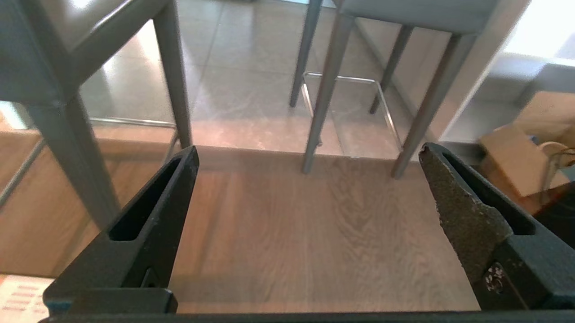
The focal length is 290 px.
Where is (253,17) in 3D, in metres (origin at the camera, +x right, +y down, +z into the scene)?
(-0.247, -0.999, 1.963)

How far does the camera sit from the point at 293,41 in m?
1.773

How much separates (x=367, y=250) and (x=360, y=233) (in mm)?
57

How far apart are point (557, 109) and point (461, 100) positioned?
0.362 m

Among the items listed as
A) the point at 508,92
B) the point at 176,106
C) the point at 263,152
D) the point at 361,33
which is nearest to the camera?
the point at 176,106

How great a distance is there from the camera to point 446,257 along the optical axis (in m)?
0.861

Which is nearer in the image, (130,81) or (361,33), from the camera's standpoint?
(130,81)

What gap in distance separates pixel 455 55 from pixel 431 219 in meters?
0.509

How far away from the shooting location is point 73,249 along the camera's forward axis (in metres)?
0.714

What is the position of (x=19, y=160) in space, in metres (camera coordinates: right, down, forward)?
(-0.811, -0.011, 0.863)

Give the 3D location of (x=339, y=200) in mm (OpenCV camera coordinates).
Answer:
(164, 120, 954)

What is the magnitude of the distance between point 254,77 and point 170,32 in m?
0.838

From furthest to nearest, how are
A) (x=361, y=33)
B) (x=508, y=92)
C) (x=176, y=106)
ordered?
1. (x=361, y=33)
2. (x=508, y=92)
3. (x=176, y=106)

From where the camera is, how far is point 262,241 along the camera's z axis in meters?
0.808

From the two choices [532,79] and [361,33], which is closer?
[532,79]

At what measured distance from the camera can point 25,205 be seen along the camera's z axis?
767mm

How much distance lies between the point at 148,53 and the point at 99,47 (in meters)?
1.228

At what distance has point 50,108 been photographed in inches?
11.74

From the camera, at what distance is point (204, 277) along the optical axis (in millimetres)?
716

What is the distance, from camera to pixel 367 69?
167.3cm

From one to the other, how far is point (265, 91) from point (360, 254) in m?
0.848

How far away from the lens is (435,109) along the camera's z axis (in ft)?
2.820
